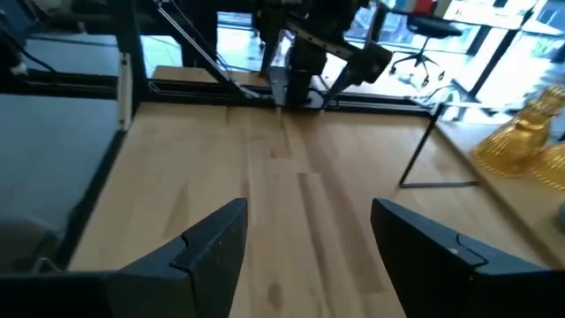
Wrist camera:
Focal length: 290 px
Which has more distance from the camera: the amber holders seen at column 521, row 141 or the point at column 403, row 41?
The point at column 403, row 41.

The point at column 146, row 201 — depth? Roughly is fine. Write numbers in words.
Four hundred forty millimetres.

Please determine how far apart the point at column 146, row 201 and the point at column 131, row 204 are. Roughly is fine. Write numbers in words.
Twenty-one millimetres.

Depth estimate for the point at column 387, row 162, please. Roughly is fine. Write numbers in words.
Six hundred thirteen millimetres.

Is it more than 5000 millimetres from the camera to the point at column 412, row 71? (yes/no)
No.

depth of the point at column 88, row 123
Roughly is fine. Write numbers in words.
Five hundred sixty-eight millimetres.

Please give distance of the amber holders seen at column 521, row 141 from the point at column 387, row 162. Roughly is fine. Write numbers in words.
Two hundred sixty-one millimetres.

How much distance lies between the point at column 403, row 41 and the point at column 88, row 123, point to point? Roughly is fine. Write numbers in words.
Three thousand five hundred ninety-one millimetres.

